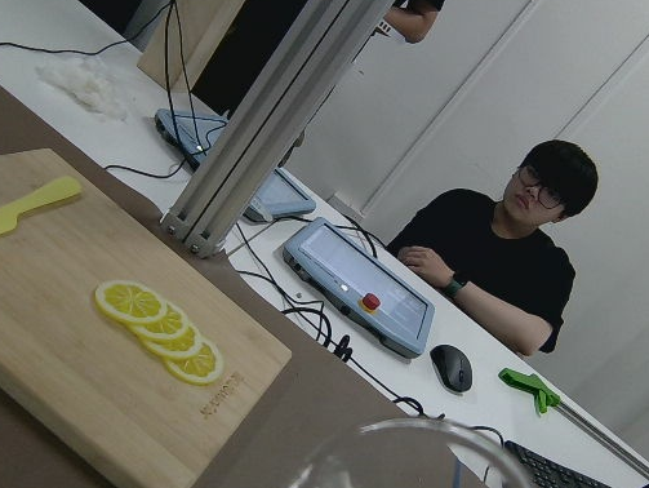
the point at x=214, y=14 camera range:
4.0 feet
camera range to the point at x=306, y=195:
4.0 feet
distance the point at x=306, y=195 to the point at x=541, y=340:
2.2 feet
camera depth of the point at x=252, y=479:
1.6 feet
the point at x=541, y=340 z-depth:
4.6 feet
